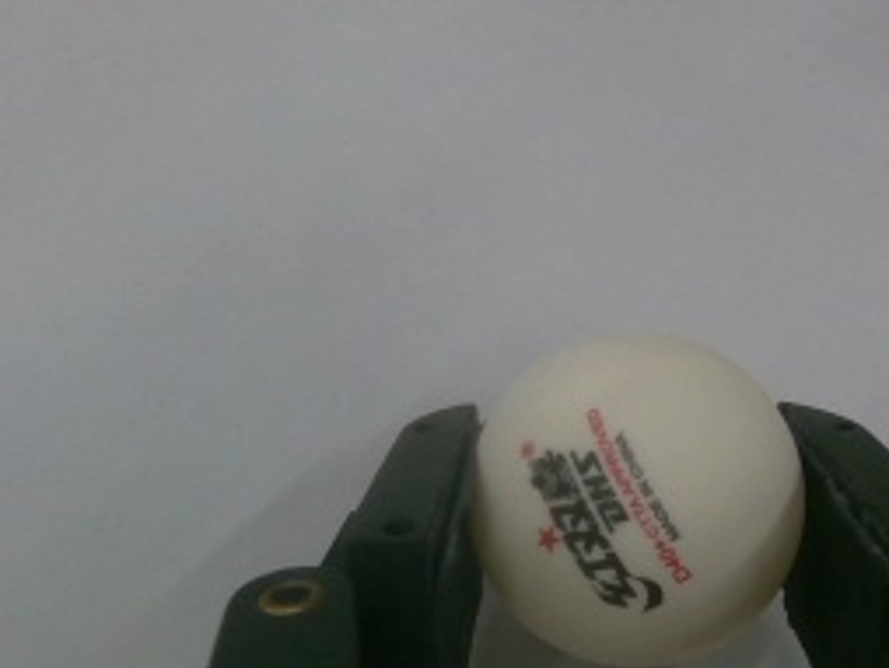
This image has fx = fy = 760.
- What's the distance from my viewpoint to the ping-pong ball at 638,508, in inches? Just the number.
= 2.5
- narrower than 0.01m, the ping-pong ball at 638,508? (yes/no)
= No.
